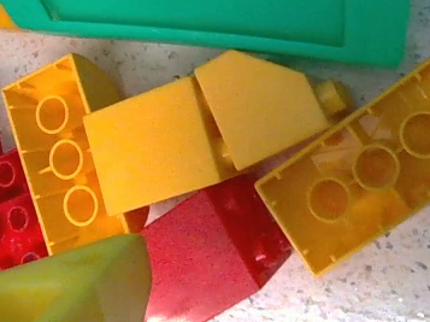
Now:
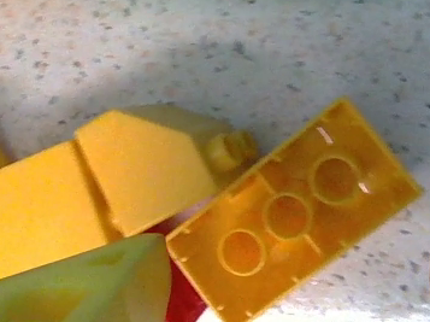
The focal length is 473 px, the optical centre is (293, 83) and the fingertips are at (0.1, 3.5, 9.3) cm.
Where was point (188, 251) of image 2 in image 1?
[278, 195]
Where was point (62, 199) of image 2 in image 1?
[180, 132]
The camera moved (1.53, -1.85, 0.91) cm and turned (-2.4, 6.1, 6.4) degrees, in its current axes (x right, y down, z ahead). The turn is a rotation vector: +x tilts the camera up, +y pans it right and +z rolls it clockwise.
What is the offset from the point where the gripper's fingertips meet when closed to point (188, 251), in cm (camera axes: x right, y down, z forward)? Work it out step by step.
Match in image 1: (278, 195)
Lens distortion: small
With the camera's turn undone = (278, 195) rotated by (2.4, -6.1, -6.4) degrees = (239, 179)
Disparity in y = 179 - 251 = -72 px
Pixels from centre = 179 - 83 = 96 px
Depth = (focal length * move down - pixels from centre * move ahead) / disparity = (473 * (-1.85) - 96 * 0.91) / (-72) = (-875.05 - 87.36) / (-72) = -962.41 / (-72) = 13.4 cm
Right of the camera = (x - centre x) * depth / focal length = (188 - 293) * 13.4 / 473 = -3.0 cm
Down from the camera = (y - centre y) * depth / focal length = (251 - 83) * 13.4 / 473 = 4.8 cm
From the fingertips = (right, down, depth) - fingertips = (-3.0, 4.8, 13.4) - (0.1, 3.5, 9.3) = (-3.1, 1.3, 4.1) cm
Would the fingertips close on that exact spot? no
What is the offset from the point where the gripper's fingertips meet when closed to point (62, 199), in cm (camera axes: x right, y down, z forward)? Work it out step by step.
Match in image 1: (180, 132)
Lens distortion: small
With the camera's turn undone = (180, 132) rotated by (2.4, -6.1, -6.4) degrees = (131, 129)
Disparity in y = 129 - 199 = -70 px
Pixels from centre = 129 - 83 = 46 px
Depth = (focal length * move down - pixels from centre * move ahead) / disparity = (473 * (-1.85) - 46 * 0.91) / (-70) = (-875.05 - 41.86) / (-70) = -916.91 / (-70) = 13.1 cm
Right of the camera = (x - centre x) * depth / focal length = (62 - 293) * 13.1 / 473 = -6.4 cm
Down from the camera = (y - centre y) * depth / focal length = (199 - 83) * 13.1 / 473 = 3.2 cm
From the fingertips = (right, down, depth) - fingertips = (-6.4, 3.2, 13.1) - (0.1, 3.5, 9.3) = (-6.5, -0.3, 3.8) cm
Would the fingertips close on that exact spot? no
